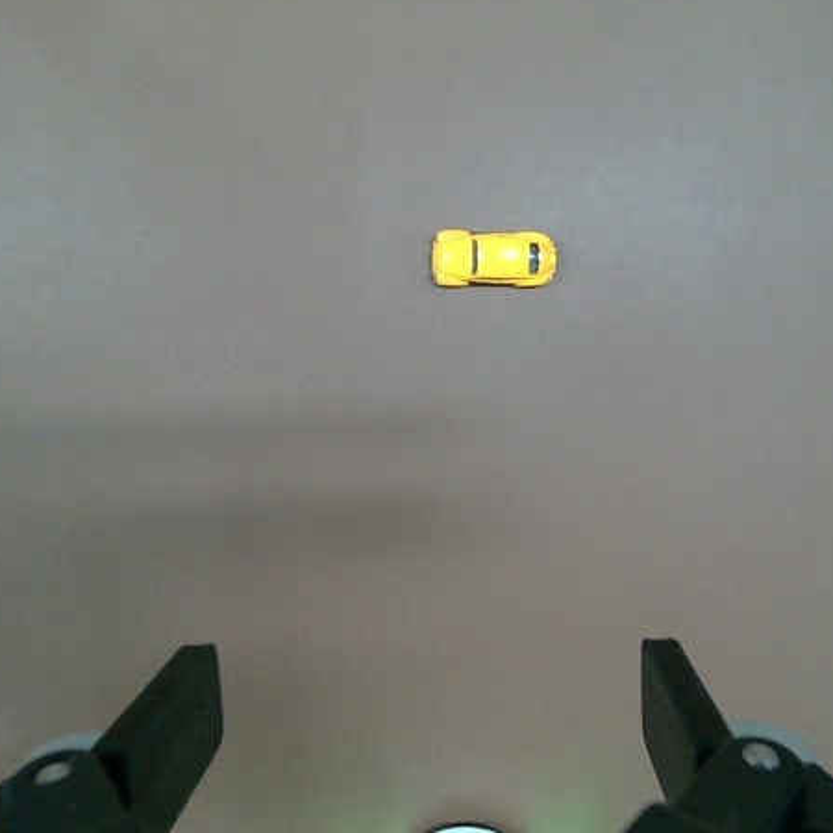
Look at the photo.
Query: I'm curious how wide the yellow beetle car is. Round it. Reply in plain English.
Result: Maybe 4cm.
